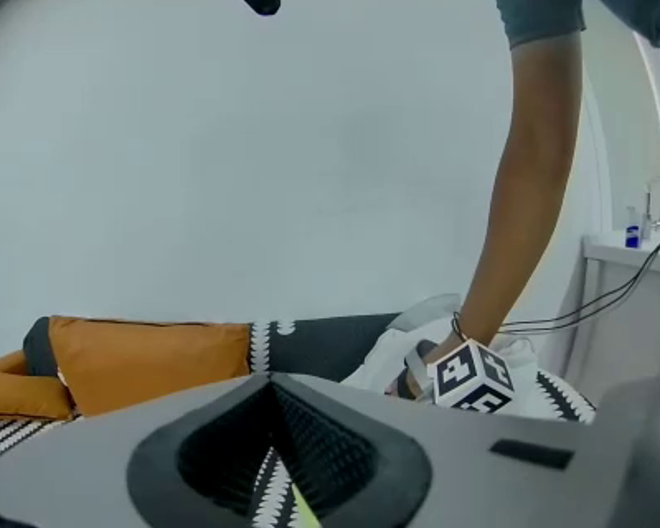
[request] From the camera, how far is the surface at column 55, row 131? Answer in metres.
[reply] 0.436 m
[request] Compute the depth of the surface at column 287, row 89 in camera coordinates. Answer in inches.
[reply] 21.2 in
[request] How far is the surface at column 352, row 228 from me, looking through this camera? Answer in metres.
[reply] 0.643 m
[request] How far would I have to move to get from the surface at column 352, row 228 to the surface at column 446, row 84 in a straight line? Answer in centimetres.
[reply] 47.3 cm
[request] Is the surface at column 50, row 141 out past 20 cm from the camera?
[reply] yes
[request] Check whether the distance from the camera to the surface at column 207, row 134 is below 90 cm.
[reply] yes
